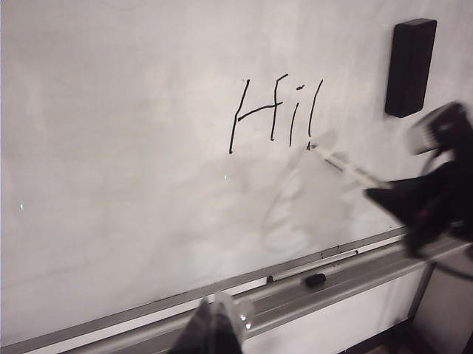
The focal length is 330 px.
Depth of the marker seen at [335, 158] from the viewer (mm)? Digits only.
474
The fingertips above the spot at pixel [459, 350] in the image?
yes
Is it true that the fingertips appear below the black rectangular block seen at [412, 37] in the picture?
yes
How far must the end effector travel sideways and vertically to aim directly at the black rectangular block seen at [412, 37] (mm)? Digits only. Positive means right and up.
[219, 142]
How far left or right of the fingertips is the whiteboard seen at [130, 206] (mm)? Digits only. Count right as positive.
-111
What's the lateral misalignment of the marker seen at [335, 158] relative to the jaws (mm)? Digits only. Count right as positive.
140
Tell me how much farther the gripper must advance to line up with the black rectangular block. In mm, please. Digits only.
309
